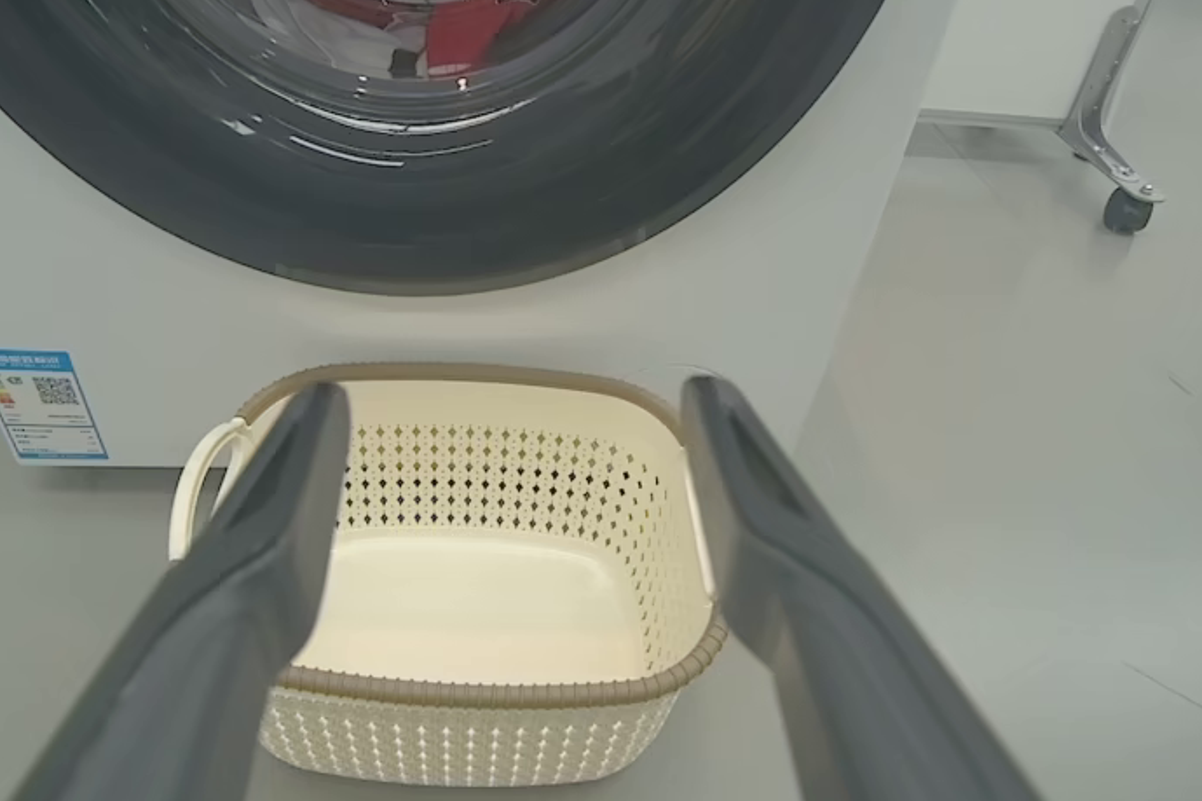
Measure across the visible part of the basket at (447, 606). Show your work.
Actual size ≈ 24.1 cm
Endpoints: (447, 367), (447, 784)
Size in pixels = 784 − 367 = 417 px
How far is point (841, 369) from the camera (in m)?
0.810
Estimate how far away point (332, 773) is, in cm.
45.5
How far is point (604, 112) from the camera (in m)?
0.436
